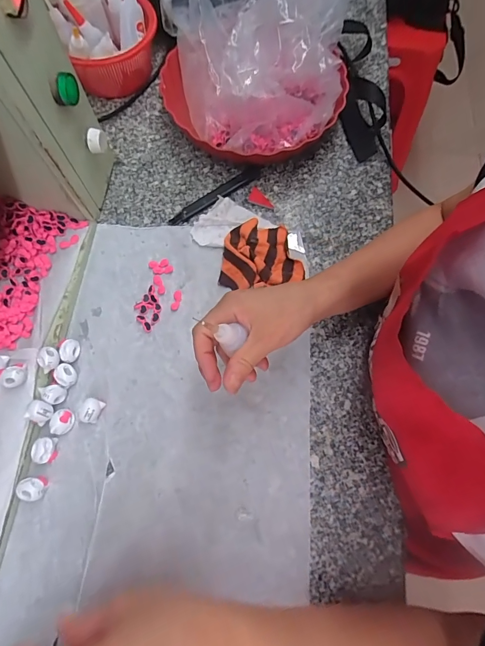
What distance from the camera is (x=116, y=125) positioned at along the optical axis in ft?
1.72

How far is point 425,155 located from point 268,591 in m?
1.61

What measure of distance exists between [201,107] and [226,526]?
1.680 feet

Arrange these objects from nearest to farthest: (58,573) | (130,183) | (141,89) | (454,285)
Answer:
(454,285) < (58,573) < (130,183) < (141,89)

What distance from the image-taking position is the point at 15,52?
297 millimetres

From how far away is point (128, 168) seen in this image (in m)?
0.50

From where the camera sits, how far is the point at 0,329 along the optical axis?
1.298ft

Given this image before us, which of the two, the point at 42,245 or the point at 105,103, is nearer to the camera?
the point at 42,245

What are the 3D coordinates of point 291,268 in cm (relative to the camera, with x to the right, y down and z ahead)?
(5.9, -6.7, 44.4)

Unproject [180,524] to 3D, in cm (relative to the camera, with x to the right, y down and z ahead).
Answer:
(-6.0, 19.7, 35.3)

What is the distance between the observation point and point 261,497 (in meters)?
0.36

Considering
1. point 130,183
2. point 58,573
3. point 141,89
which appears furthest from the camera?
point 141,89

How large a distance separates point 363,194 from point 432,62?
0.83 m

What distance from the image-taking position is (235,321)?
307 mm

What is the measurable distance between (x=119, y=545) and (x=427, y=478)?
0.926ft

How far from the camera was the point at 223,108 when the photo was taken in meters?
0.49

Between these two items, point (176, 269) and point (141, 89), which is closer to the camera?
point (176, 269)

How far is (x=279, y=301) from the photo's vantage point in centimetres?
30.6

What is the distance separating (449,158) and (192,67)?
1.33 m

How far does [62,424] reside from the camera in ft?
1.23

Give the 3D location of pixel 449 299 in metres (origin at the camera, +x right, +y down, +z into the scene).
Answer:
(0.142, -0.016, 0.247)

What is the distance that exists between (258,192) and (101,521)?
16.61 inches

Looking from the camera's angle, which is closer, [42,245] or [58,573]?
[58,573]
